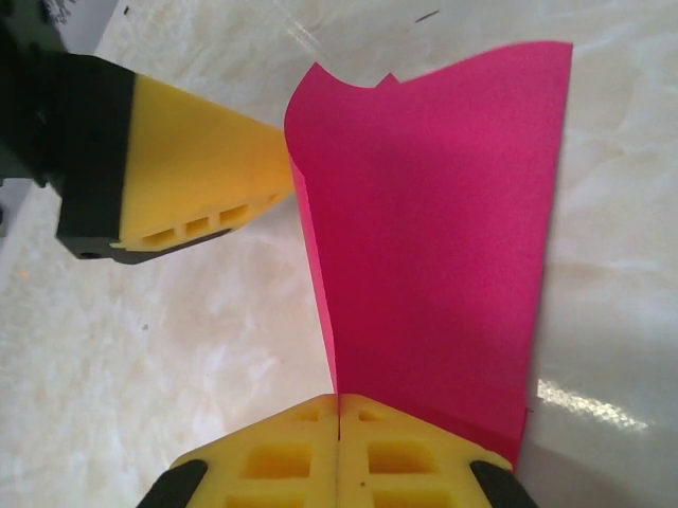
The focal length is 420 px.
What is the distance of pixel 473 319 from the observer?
0.108 metres

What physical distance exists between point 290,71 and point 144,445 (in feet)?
0.622

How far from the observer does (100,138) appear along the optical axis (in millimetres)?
118

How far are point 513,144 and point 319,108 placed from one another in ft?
0.284

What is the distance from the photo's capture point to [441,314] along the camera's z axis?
11.3 cm

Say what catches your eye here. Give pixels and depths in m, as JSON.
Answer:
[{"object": "folded pink paper", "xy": [434, 234], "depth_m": 0.122}]

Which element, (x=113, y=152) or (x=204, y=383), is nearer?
(x=113, y=152)

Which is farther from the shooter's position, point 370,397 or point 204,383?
point 204,383

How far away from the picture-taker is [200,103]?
5.00 inches

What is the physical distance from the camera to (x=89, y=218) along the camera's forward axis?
0.112 meters

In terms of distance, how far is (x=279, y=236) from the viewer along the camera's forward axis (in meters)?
0.172

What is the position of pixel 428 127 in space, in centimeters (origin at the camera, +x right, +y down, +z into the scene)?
(2.9, -4.3, 13.6)

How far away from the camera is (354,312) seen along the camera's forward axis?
127 mm

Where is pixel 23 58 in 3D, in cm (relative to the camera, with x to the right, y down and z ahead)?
(-7.7, -4.9, 10.1)

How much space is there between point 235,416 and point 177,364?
4.9cm

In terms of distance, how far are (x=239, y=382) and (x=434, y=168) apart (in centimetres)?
10.5

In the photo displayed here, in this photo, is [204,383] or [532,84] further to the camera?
[204,383]

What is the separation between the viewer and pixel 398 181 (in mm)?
136
